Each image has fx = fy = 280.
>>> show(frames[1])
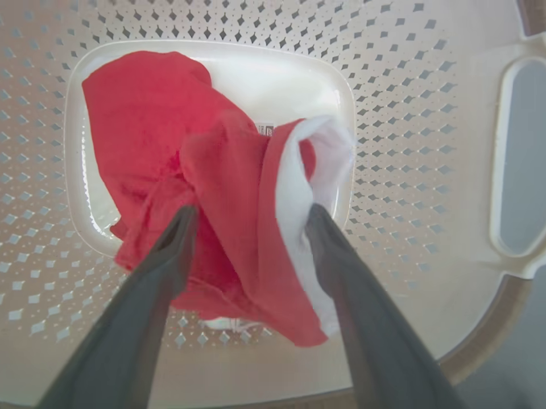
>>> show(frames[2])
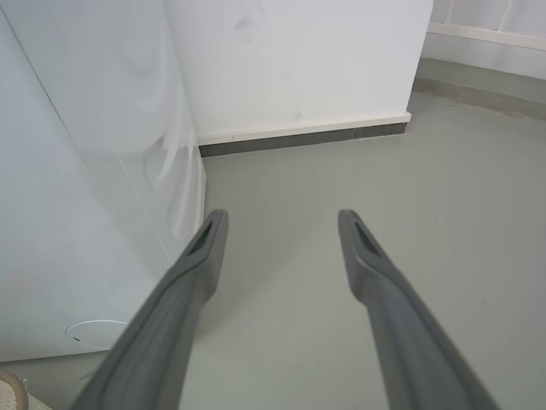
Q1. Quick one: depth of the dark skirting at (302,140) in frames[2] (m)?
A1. 0.929 meters

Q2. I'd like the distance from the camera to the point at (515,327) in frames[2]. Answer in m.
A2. 0.487 meters

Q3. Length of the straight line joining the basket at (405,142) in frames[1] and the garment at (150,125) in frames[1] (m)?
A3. 0.195 meters

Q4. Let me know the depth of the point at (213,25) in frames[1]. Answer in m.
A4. 0.206 meters

